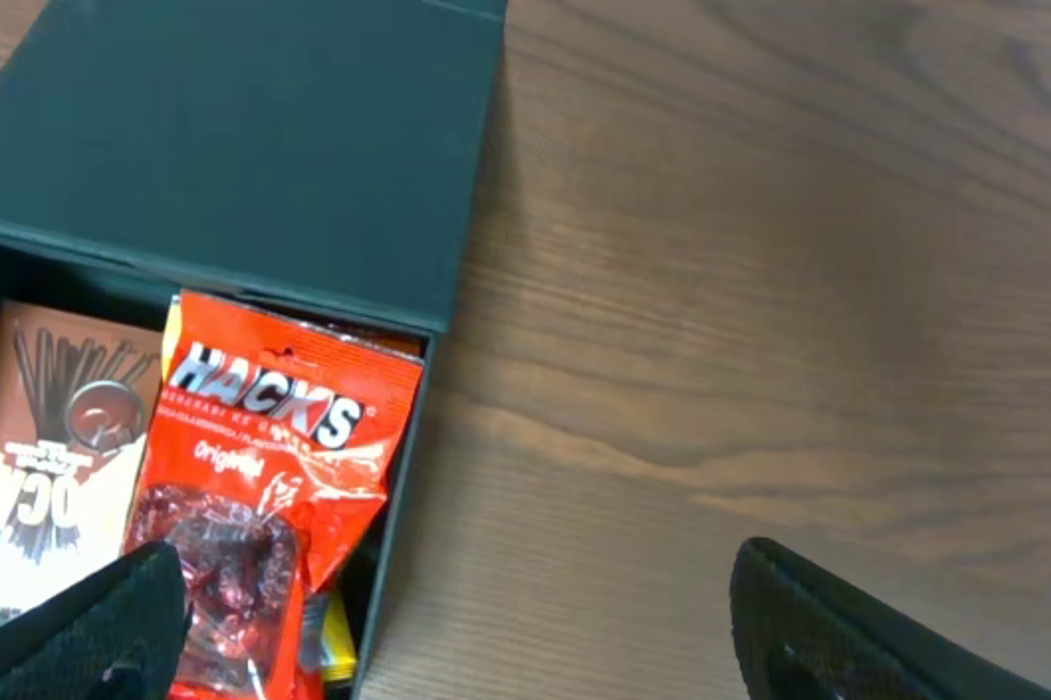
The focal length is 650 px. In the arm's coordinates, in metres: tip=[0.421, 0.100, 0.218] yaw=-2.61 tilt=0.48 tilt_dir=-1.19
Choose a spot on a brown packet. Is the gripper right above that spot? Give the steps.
Brown packet: at (32, 534)
Spot straight below the gripper: (415, 459)
Offset right in the image: about -0.165 m
Offset up in the image: about -0.036 m
Image right, in the arm's axes = (cos(yaw), sin(yaw)) = (cos(-2.61), sin(-2.61)) = (-0.862, -0.507)
Image up, in the arm's axes = (-sin(yaw), cos(yaw)) = (0.507, -0.862)
Move = offset right * image right + offset up * image up = -0.165 * (-0.862, -0.507) + (-0.036) * (0.507, -0.862) = (0.124, 0.115) m
Target = tip + move = (0.421, 0.100) + (0.124, 0.115) = (0.545, 0.215) m
Length of the move = sqrt(0.124^2 + 0.115^2) = 0.169 m
Lined up (within 0.02 m)? 0.169 >= 0.02, so no
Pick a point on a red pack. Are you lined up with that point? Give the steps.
Red pack: at (284, 397)
Spot straight below the gripper: (415, 459)
Offset right in the image: about -0.051 m
Offset up in the image: about 0.025 m
Image right, in the arm's axes = (cos(yaw), sin(yaw)) = (cos(-2.61), sin(-2.61)) = (-0.862, -0.507)
Image up, in the arm's axes = (-sin(yaw), cos(yaw)) = (0.507, -0.862)
Move = offset right * image right + offset up * image up = -0.051 * (-0.862, -0.507) + 0.025 * (0.507, -0.862) = (0.057, 0.004) m
Target = tip + move = (0.421, 0.100) + (0.057, 0.004) = (0.478, 0.104) m
Length of the move = sqrt(0.057^2 + 0.004^2) = 0.057 m
Lined up (within 0.02 m)? 0.057 >= 0.02, so no
